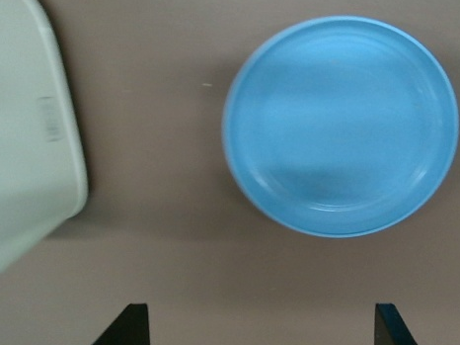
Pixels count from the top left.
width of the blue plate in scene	20.1 cm
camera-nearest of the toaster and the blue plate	the toaster
